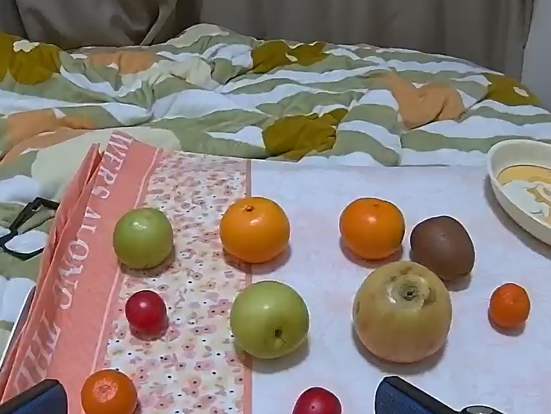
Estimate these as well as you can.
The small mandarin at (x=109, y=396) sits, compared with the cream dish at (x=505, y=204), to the left in the photo.
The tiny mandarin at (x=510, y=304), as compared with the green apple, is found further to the right in the image.
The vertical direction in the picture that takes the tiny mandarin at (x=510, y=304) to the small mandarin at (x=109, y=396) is down.
